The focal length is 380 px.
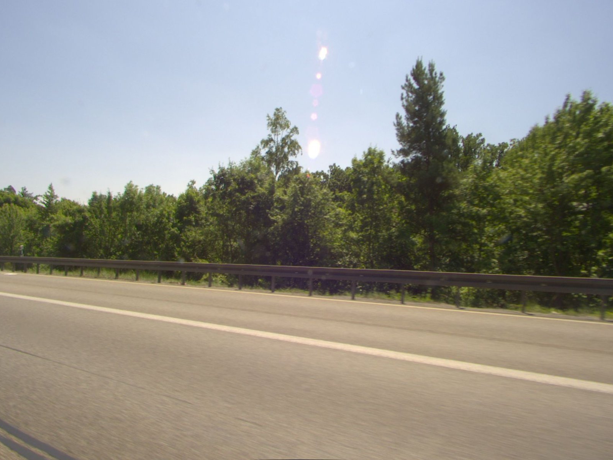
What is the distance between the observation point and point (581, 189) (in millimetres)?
11953

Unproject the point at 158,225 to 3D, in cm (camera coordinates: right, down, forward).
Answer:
(-1058, -30, 2663)

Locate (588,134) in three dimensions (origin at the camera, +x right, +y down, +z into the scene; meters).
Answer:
(9.26, -3.00, 12.64)

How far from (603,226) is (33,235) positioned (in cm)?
4400

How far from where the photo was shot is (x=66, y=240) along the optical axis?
26.3 meters

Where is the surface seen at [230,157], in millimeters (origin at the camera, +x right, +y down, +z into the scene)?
(-4416, -4015, 21788)

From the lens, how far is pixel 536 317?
7.40m

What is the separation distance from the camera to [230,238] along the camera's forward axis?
22096 millimetres

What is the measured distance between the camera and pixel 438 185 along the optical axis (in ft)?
57.6

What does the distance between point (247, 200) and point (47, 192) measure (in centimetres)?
2641

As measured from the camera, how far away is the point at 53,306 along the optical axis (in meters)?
8.33

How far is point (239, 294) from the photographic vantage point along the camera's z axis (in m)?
10.2

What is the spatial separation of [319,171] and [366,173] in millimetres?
34316

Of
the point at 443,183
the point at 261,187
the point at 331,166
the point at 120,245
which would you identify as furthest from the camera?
the point at 331,166

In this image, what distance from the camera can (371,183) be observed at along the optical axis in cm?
1713

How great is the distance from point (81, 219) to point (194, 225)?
7.20 metres

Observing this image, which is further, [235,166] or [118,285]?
[235,166]

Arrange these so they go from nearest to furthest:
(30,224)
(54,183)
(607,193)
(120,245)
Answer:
(607,193), (120,245), (54,183), (30,224)

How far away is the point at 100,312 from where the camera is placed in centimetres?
763

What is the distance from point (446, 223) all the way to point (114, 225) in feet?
70.7

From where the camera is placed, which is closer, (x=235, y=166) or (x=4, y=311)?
(x=4, y=311)

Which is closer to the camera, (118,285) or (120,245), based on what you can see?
(118,285)

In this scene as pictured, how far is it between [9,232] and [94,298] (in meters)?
33.4
